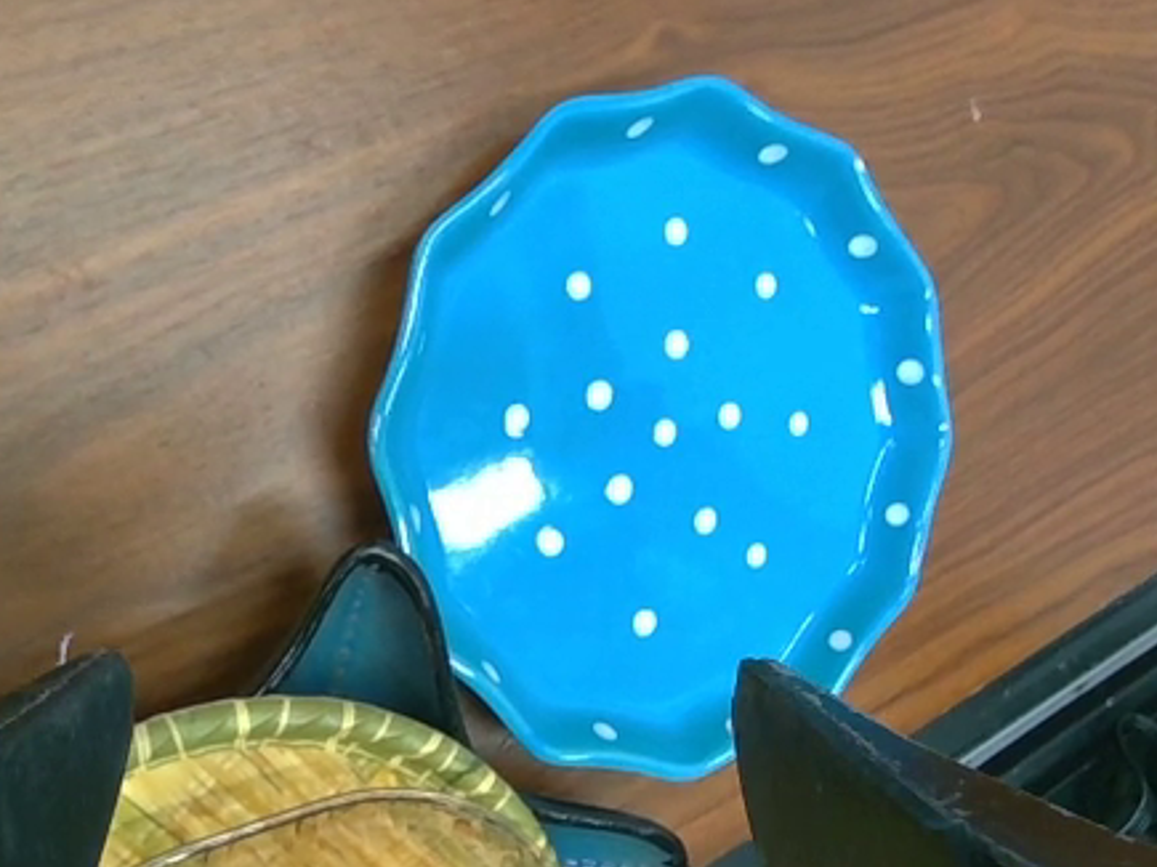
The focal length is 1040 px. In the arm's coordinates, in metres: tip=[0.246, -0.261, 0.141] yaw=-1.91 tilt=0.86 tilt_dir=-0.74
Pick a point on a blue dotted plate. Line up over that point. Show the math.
Blue dotted plate: pixel (663, 418)
Going straight down, the gripper lands at: (240, 570)
Gap right in the image ≈ 0.123 m
Gap up in the image ≈ 0.040 m
Image right, in the arm's axes = (cos(yaw), sin(yaw)) = (cos(-1.91), sin(-1.91)) = (-0.333, -0.943)
Image up, in the arm's axes = (-sin(yaw), cos(yaw)) = (0.943, -0.333)
Move = gap right × image right + gap up × image up = 0.123 × (-0.333, -0.943) + 0.040 × (0.943, -0.333) = (-0.003, -0.129) m
New position = tip + move = (0.246, -0.261) + (-0.003, -0.129) = (0.243, -0.390) m
Distance to move = √((-0.003)² + (-0.129)²) = 0.129 m
Lined up before the move (within 0.02 m)? 0.129 ≥ 0.02, so no
